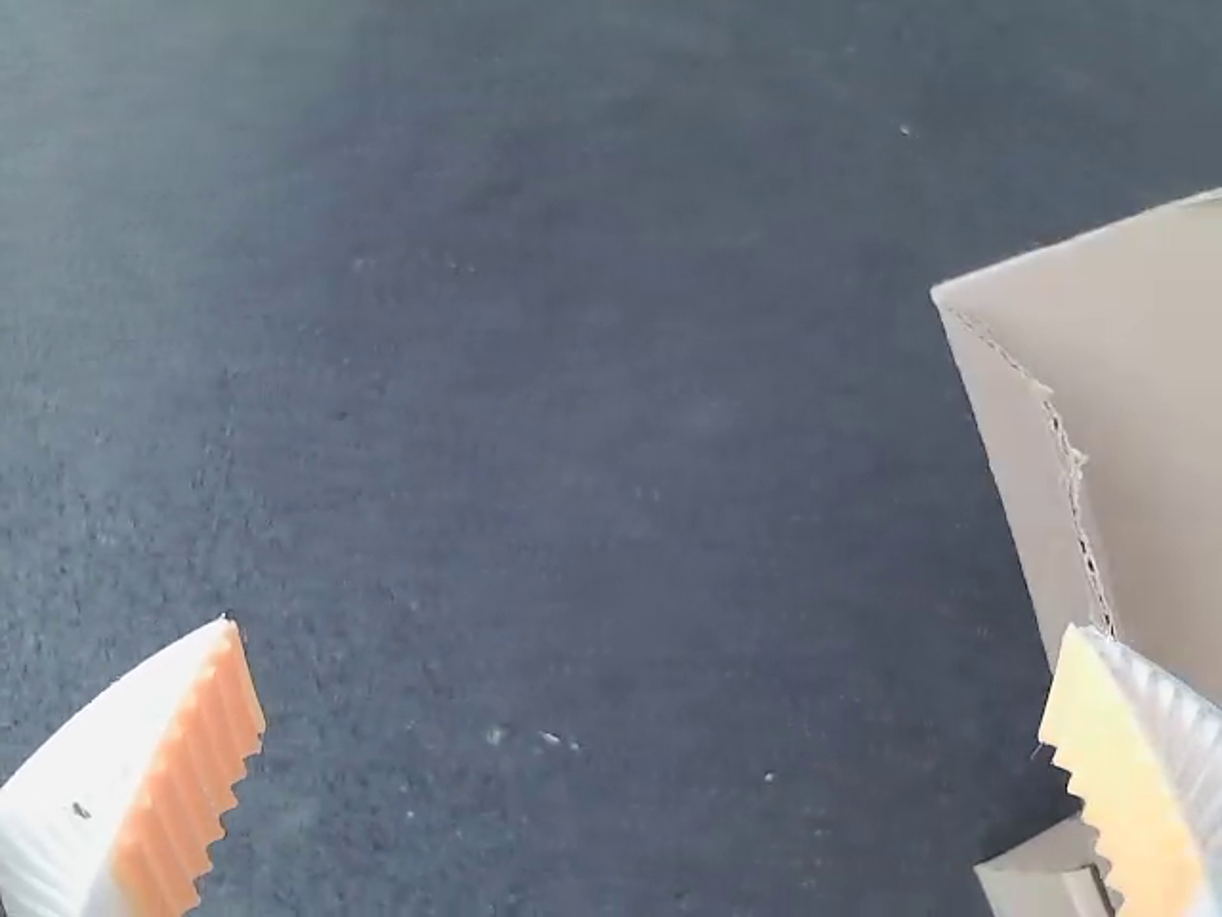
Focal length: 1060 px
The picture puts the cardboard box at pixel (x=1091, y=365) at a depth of 17.7 cm.
